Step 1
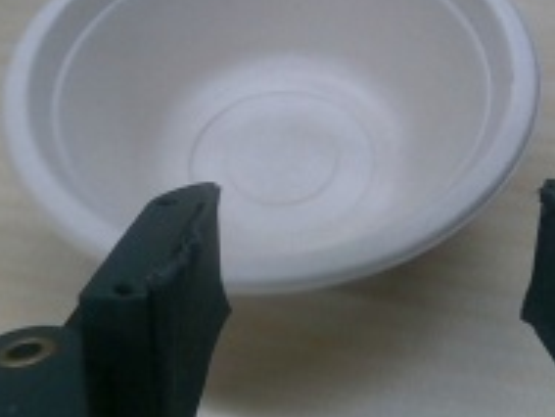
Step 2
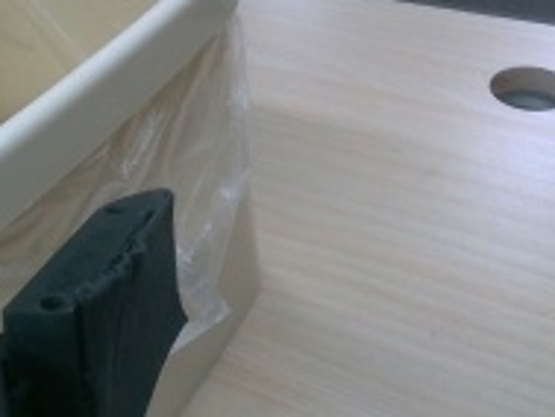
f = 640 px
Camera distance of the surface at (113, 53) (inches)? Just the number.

6.3

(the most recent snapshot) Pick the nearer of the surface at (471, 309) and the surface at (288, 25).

surface at (471, 309)

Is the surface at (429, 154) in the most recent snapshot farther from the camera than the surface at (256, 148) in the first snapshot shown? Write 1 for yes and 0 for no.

1

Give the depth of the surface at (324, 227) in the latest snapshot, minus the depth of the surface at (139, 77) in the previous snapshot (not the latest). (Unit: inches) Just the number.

4.3

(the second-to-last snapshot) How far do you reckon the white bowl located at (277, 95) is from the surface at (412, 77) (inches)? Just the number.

1.8

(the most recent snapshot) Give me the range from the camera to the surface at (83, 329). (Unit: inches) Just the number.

2.7

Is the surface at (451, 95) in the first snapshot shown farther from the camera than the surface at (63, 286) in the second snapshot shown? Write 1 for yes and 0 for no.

1

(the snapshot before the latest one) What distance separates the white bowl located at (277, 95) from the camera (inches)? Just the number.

8.5

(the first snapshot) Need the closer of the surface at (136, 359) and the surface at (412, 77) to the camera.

surface at (136, 359)

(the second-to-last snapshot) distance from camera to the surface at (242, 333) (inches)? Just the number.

6.7

